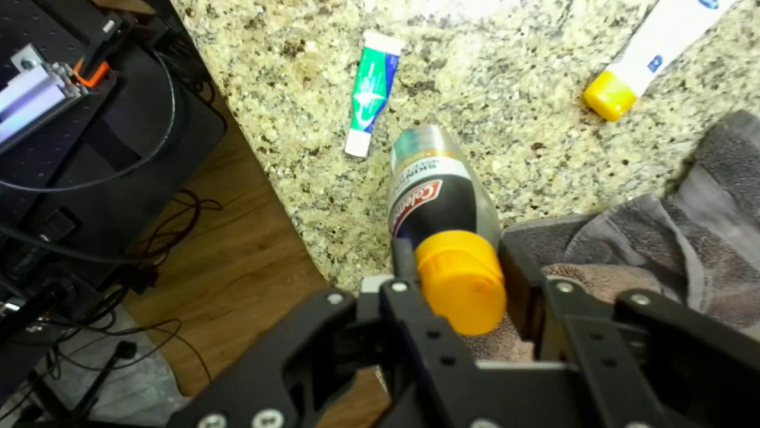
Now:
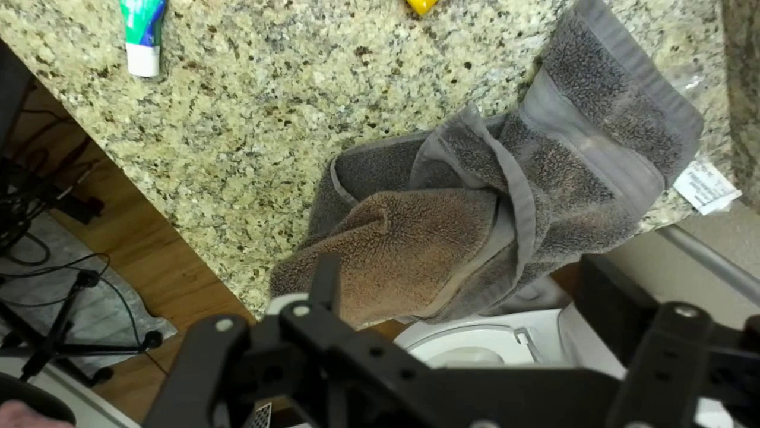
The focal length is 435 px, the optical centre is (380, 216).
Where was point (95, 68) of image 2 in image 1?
[308, 148]
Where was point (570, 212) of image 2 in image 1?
[722, 291]
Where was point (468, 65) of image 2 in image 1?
[625, 162]
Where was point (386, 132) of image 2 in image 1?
[545, 213]
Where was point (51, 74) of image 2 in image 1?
[269, 150]
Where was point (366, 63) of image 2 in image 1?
[539, 156]
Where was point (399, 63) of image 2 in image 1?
[567, 157]
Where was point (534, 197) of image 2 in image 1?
[703, 274]
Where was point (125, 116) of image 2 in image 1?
[320, 188]
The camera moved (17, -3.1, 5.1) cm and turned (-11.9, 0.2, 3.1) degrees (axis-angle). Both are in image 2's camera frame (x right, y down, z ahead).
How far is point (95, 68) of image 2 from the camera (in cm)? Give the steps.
Match in image 1: (308, 148)
Lens distortion: small
Without the rotation = (308, 148) rotated by (11.9, -0.2, -3.1) degrees = (296, 55)
Disparity in x = 296 - 95 = 201 px
Pixels from centre = 296 - 380 = -84 px
Depth = (focal length · move right - pixels from centre · move ahead) / disparity = (435 · 17 - (-84) · 5.1) / 201 = (7395 - (-428.4)) / 201 = 7823.4 / 201 = 38.9 cm
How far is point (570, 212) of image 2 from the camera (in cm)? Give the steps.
Match in image 1: (722, 291)
Lens distortion: small
Without the rotation = (722, 291) rotated by (11.9, -0.2, -3.1) degrees = (717, 182)
Disparity in x = 717 - 570 = 147 px
Pixels from centre = 717 - 380 = 337 px
Depth = (focal length · move right - pixels from centre · move ahead) / disparity = (435 · 17 - 337 · 5.1) / 147 = (7395 - 1718.7) / 147 = 5676.3 / 147 = 38.6 cm
